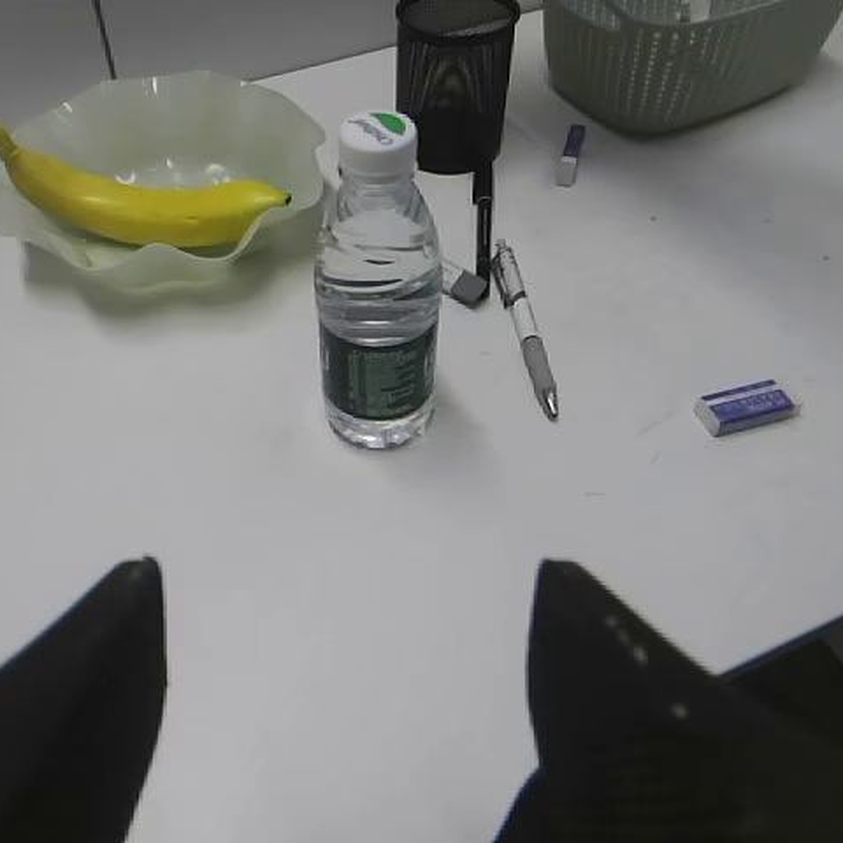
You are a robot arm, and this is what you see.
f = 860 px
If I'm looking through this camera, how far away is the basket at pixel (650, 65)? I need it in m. 0.587 metres
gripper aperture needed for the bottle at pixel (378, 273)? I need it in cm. 5.5 centimetres
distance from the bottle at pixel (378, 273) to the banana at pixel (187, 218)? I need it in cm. 20.8 centimetres
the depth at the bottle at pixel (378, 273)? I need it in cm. 36.9 centimetres
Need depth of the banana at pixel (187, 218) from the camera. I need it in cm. 53.7 centimetres
